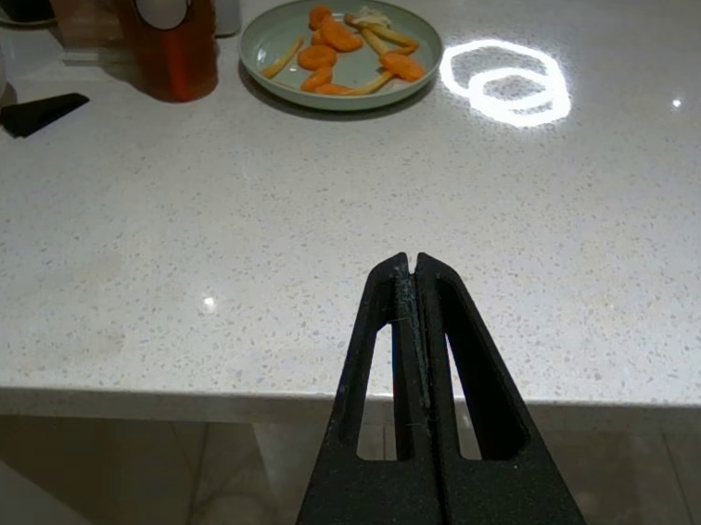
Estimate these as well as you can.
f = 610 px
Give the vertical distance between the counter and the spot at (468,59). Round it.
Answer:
0 centimeters
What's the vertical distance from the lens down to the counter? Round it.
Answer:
32 centimeters
